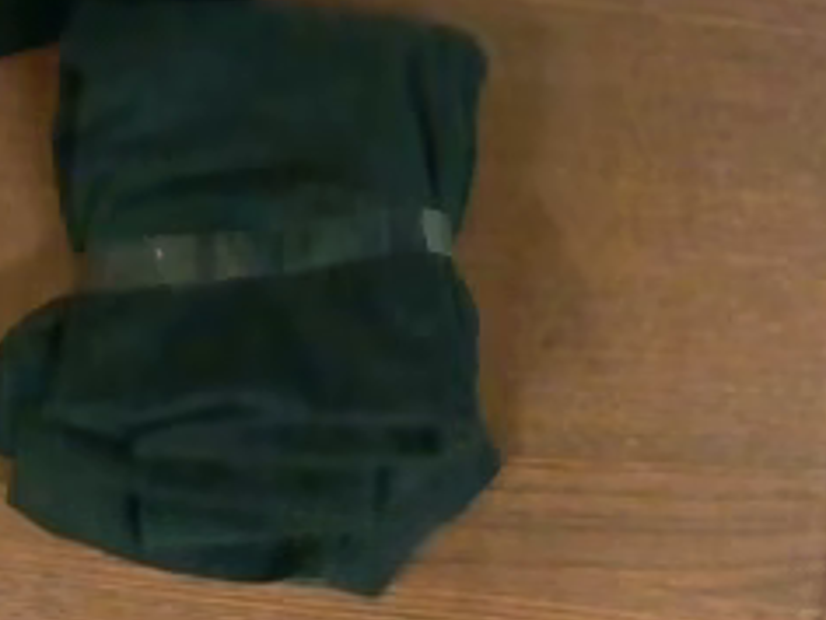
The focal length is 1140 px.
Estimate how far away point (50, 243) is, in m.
0.334
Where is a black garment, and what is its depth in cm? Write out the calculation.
Position in the image: (229, 408)
Edges: (207, 576), (278, 10)
Size in the image = √((278 - 207)² + (576 - 10)²) = 570 px
Physical size ≈ 15.2 cm
Distance = focal length · physical size / size in the image = 1140 · 15.2 / 570 = 30.4 cm
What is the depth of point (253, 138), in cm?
29.6
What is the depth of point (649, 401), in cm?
32.8
